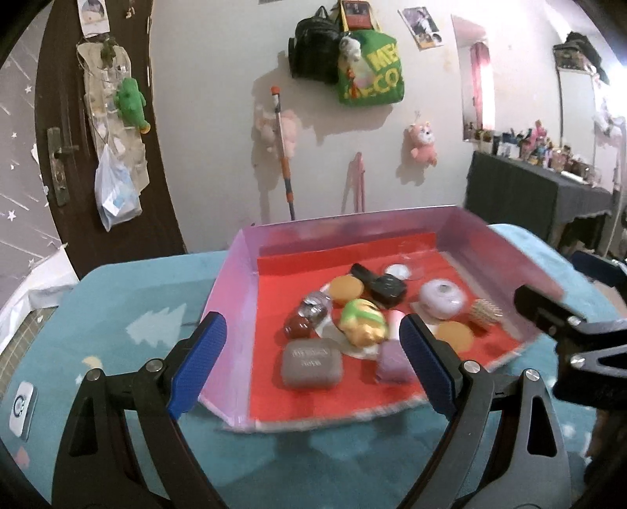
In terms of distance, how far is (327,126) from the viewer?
43.33 inches

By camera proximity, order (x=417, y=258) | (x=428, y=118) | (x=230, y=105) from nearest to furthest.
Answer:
1. (x=417, y=258)
2. (x=230, y=105)
3. (x=428, y=118)

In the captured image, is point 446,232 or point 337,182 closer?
point 446,232

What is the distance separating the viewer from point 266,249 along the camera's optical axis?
12.35 inches

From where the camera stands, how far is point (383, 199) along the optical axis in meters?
1.32

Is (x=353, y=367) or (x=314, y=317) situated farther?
(x=314, y=317)

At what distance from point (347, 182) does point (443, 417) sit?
1.23 metres

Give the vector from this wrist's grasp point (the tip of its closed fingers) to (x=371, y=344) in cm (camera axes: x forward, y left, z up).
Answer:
(6.0, -5.2, -4.6)

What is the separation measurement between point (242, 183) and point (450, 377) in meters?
1.29

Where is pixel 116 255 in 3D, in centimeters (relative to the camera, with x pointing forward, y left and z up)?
(72.5, 76.5, -2.3)

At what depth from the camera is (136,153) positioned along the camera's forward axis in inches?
31.62

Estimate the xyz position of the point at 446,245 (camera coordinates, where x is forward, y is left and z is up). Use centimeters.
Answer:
(33.7, -21.1, 0.7)

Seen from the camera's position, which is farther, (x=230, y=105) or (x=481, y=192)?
(x=481, y=192)

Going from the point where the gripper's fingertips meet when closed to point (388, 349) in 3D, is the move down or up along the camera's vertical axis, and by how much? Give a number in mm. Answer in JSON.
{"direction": "down", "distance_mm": 46}

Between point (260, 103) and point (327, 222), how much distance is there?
1023 millimetres

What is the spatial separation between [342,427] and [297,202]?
1218 millimetres

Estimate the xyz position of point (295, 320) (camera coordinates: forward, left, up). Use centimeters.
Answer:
(21.7, 1.4, -6.5)

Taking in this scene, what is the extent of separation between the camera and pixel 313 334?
229 millimetres

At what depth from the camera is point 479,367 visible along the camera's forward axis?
0.06 metres

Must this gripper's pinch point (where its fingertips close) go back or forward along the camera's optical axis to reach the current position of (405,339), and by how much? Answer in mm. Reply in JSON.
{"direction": "back", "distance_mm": 31}

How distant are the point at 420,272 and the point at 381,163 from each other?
1.07m

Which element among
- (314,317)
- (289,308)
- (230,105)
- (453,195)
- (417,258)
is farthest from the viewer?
(453,195)

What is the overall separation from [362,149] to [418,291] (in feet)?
3.56

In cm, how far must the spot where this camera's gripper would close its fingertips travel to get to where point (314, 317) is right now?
10.1

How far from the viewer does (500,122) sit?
3.515ft

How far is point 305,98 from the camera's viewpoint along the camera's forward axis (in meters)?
1.02

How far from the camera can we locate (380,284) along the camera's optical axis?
256mm
